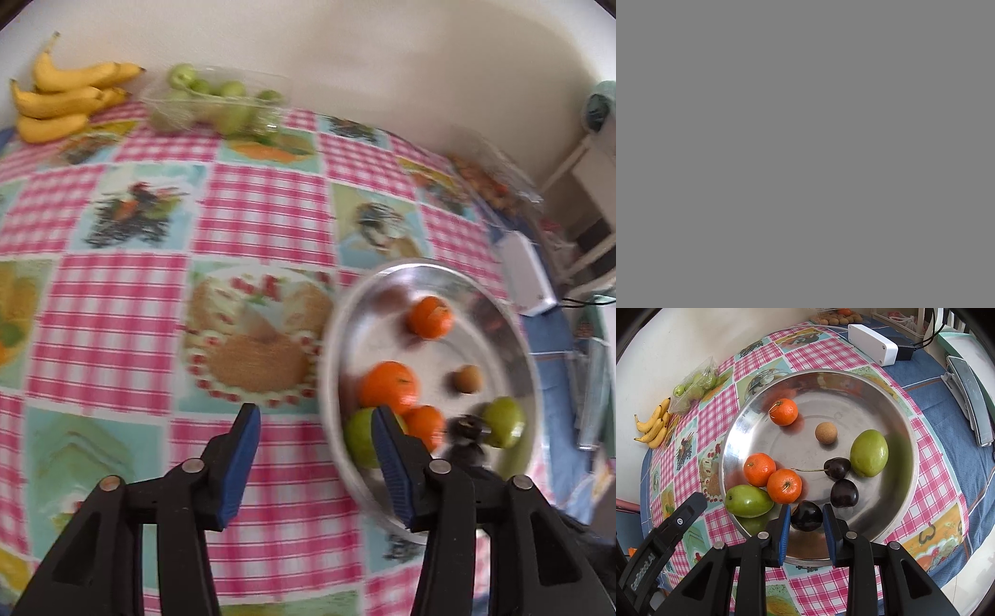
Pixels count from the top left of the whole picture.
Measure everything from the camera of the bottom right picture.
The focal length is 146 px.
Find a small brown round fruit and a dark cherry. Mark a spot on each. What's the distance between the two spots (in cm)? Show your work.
Small brown round fruit: at (825, 433), depth ≈ 15.5 cm
Dark cherry: at (805, 516), depth ≈ 11.4 cm
Gap across the image ≈ 8.1 cm
Depth gap = 15.5 − 11.4 = 4.1 cm
Total distance = √(gap across the image² + depth gap²) = √(8.1² + 4.1²) = 9.1 cm
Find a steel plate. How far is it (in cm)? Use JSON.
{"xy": [868, 407], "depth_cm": 15.8}
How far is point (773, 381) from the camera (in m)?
0.18
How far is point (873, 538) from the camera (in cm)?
11.0
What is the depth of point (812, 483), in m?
0.17
